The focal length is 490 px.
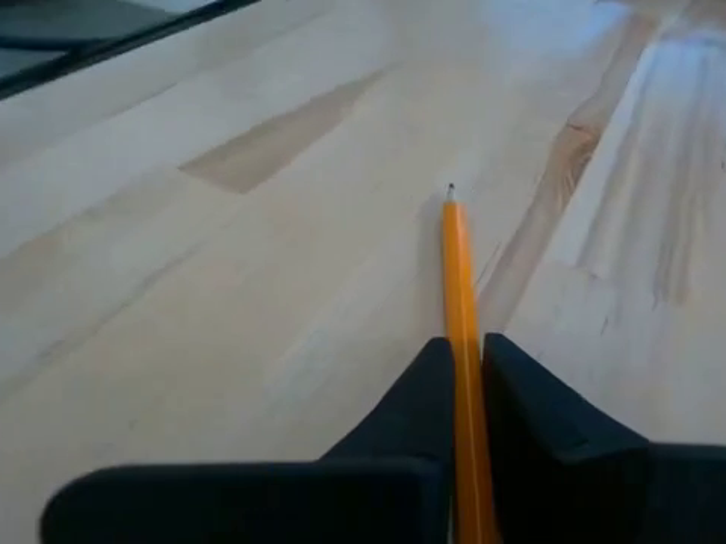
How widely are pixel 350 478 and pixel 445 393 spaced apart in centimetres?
4.4

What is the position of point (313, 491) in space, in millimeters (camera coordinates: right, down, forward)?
(-3, 16, 36)

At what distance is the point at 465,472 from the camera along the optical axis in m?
0.086

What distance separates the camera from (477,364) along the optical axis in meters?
0.100

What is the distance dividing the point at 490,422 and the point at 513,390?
1.3 centimetres

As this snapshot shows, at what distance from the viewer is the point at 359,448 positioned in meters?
0.061

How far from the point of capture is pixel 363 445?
62 millimetres

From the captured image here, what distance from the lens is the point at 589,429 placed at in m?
0.060

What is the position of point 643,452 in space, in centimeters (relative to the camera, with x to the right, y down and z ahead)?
(2.2, 1.4, 3.6)

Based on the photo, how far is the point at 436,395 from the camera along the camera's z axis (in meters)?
0.075

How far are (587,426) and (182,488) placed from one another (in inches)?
1.94

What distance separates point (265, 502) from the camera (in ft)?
0.119

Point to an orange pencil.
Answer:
[451,259]

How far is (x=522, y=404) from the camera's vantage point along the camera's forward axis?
7.0 centimetres

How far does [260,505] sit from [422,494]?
0.039 ft
